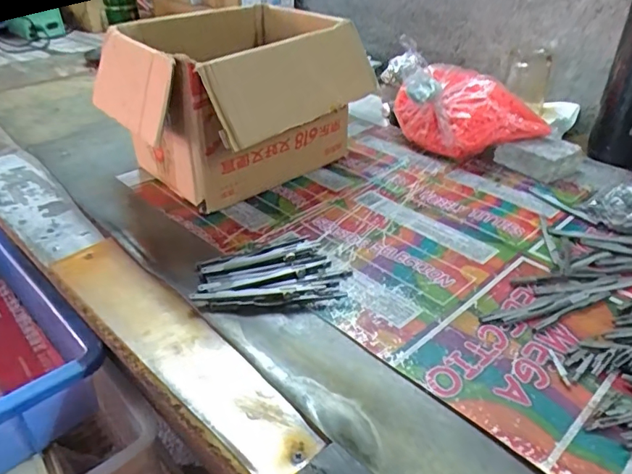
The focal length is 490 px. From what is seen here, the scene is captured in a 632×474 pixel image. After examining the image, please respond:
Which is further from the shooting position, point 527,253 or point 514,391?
point 527,253

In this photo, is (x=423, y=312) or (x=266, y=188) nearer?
(x=423, y=312)

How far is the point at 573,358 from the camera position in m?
0.335

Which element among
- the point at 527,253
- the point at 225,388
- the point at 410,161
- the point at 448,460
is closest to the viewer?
the point at 448,460

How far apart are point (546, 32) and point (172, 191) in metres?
0.522

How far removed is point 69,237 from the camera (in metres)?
0.463

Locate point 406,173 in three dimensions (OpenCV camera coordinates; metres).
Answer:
(0.103, -0.072, 0.563)

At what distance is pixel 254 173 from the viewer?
508 mm

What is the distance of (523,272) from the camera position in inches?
16.17

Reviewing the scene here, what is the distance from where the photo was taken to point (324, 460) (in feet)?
0.875

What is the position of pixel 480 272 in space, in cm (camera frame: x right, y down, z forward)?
(13.9, 3.0, 41.5)

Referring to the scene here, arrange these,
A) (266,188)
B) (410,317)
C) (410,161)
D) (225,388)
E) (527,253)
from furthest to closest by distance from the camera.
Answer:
(410,161) → (266,188) → (527,253) → (410,317) → (225,388)

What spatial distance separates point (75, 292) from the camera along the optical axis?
15.54 inches

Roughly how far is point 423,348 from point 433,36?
0.580m

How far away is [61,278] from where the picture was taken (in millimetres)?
403

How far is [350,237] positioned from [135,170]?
275mm

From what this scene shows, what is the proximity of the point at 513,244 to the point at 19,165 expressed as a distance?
54.9 cm

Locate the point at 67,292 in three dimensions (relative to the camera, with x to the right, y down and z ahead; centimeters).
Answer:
(-20.3, 4.5, 40.3)

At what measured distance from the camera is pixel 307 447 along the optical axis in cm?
28.2

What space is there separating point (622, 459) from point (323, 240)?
0.888 ft

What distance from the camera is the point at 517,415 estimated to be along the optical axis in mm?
299

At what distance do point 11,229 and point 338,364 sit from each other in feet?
1.184

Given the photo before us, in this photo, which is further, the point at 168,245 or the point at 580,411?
the point at 168,245
